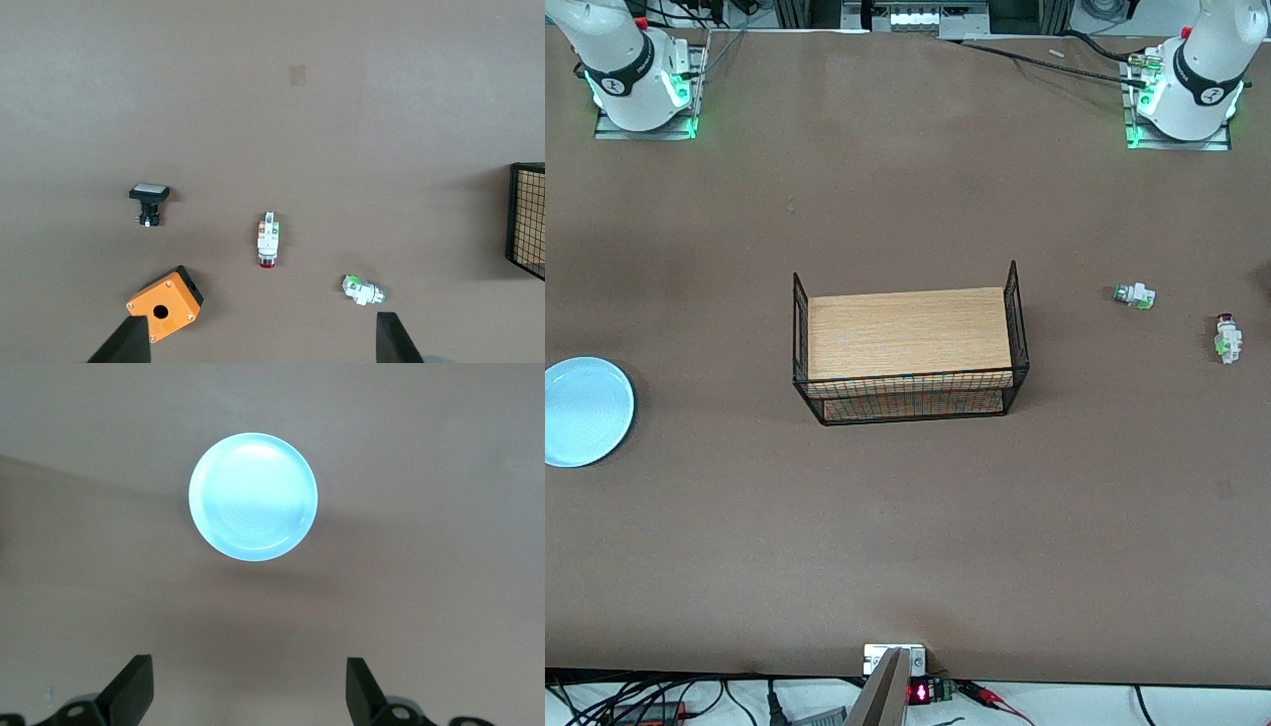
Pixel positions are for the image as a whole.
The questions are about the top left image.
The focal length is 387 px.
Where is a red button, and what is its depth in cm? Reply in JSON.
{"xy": [268, 241], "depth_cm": 56.5}
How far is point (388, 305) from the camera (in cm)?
62.2
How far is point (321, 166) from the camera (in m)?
0.590
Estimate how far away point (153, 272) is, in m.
0.608
